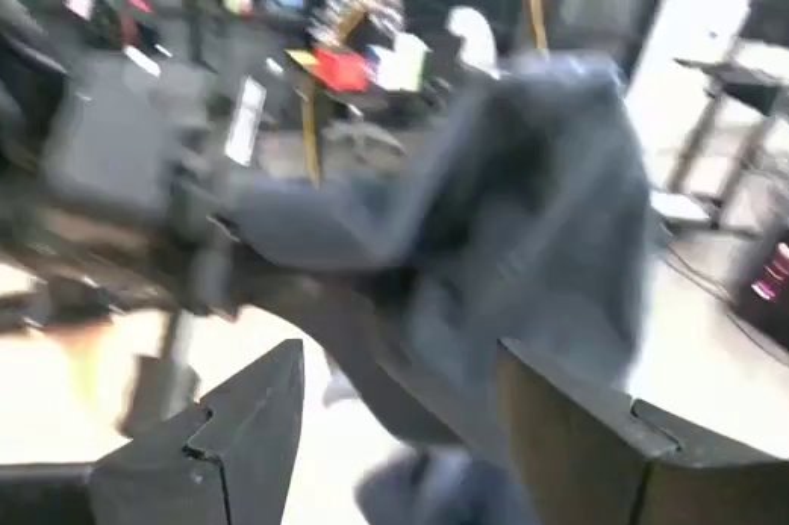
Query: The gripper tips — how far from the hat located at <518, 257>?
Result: around 105 mm
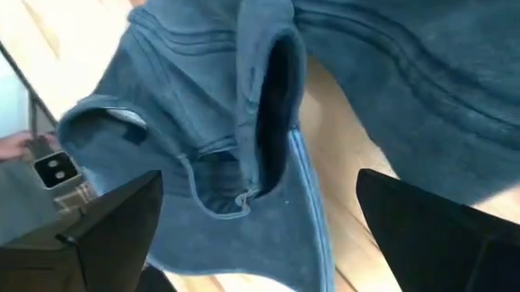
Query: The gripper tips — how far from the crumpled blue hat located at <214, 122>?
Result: around 77 mm
